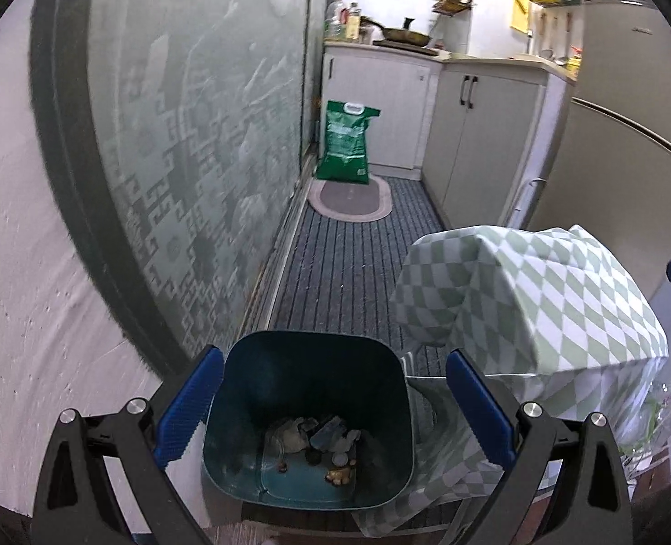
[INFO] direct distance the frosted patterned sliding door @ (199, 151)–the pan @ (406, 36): 157.7cm
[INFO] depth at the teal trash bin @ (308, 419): 48.6cm
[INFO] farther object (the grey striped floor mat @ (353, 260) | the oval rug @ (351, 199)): The oval rug
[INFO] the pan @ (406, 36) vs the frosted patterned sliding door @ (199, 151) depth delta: 84.8cm
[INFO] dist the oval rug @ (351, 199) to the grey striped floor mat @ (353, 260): 43.1cm
